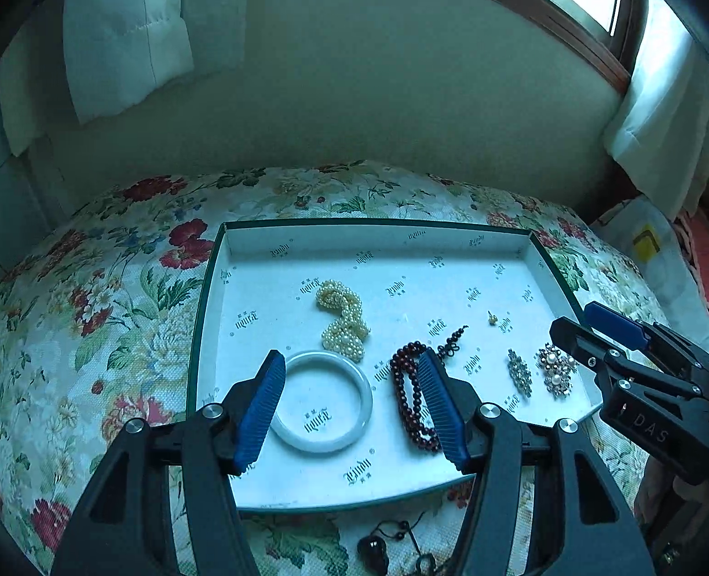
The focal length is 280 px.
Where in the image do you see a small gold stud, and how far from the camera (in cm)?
[492, 317], 23.2 cm

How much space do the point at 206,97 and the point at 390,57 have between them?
0.28m

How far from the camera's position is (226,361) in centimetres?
17.9

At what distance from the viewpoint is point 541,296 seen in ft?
0.86

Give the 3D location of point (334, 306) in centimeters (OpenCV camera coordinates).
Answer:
(-1.5, 1.4, 21.4)

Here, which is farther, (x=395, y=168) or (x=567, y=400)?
(x=395, y=168)

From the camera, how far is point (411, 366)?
0.602ft

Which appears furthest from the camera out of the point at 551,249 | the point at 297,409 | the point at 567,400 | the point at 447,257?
the point at 551,249

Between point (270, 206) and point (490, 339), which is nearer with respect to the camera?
point (490, 339)

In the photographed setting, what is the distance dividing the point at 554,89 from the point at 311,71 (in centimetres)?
46.7

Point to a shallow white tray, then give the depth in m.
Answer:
(444, 240), 0.271 m

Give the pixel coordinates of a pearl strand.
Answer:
[352, 310]

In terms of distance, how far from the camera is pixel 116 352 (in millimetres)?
162

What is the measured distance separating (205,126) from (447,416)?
0.47 m

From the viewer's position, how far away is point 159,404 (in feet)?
0.49

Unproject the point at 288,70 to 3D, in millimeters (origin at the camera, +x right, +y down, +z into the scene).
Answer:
(-95, -315, 310)

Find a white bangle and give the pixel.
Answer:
(357, 380)

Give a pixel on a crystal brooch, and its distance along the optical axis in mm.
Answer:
(520, 373), 194 mm

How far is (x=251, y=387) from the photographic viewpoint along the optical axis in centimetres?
8.9

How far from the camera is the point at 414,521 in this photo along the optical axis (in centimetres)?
12.8

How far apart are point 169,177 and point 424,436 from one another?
1.550 ft

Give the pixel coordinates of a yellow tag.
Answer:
[645,243]

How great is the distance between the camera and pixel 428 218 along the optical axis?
0.32 meters
